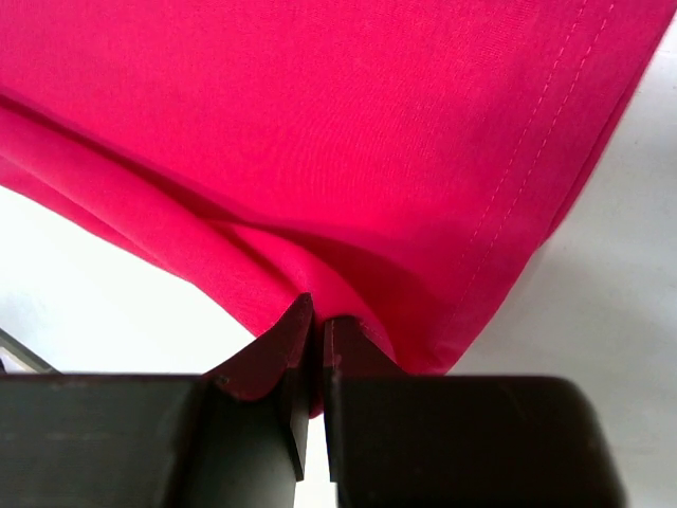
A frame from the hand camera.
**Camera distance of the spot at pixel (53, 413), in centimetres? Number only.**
3.3

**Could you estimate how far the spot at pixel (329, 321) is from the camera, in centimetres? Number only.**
11.4

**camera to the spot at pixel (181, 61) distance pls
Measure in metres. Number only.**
0.176

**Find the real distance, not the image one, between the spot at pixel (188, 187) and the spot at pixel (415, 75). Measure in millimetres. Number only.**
120

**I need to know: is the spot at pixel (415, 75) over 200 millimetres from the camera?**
No

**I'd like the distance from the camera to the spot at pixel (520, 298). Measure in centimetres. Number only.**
14.8

